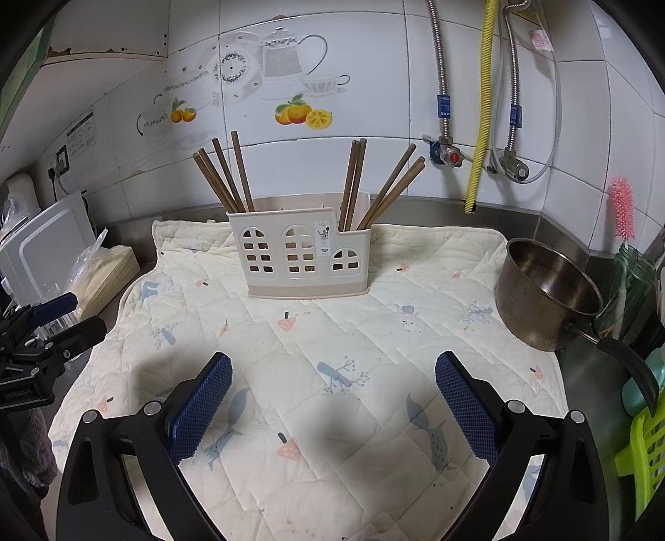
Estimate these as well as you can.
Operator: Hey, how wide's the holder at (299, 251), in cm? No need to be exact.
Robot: around 19 centimeters
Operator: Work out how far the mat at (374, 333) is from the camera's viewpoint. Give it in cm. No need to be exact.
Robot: around 32 centimeters
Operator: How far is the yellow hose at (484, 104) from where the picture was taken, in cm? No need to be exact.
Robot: around 29 centimeters
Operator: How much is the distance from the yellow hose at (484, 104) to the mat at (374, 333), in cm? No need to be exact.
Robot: around 41 centimeters
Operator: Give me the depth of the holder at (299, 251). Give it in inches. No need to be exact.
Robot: around 14 inches
